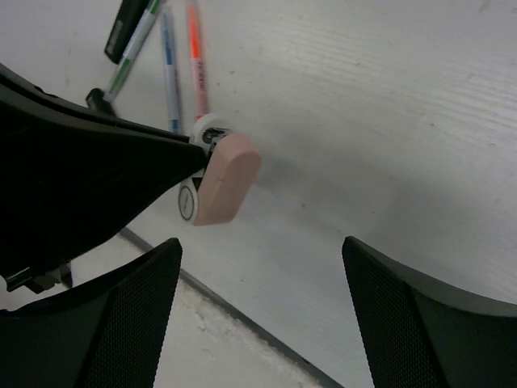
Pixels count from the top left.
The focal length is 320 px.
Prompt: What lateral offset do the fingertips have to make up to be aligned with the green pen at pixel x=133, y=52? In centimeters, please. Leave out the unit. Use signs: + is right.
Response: -12.4

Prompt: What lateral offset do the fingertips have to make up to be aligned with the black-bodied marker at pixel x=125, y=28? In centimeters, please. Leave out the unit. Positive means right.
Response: -12.6

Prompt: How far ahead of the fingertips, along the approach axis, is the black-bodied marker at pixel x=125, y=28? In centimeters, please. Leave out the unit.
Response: 22.1

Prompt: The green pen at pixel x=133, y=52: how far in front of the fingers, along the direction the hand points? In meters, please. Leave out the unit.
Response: 0.216

